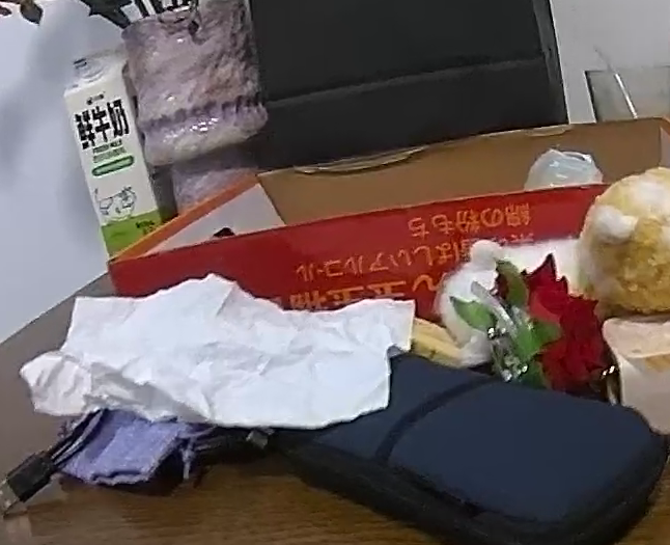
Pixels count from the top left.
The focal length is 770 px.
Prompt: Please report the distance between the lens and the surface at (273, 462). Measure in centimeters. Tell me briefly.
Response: Roughly 30.6 cm from the viewpoint.

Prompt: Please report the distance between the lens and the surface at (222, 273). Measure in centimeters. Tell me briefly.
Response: Roughly 41.0 cm from the viewpoint.

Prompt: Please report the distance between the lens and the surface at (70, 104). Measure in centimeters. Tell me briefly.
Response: Roughly 77.1 cm from the viewpoint.

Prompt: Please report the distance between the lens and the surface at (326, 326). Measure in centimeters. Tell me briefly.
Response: Roughly 33.4 cm from the viewpoint.

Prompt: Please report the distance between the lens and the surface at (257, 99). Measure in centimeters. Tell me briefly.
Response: Roughly 73.3 cm from the viewpoint.

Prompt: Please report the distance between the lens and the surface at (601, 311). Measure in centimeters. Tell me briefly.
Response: Roughly 27.8 cm from the viewpoint.

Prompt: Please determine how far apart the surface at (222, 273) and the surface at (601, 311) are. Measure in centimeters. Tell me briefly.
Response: Best guess: 20.7 cm.

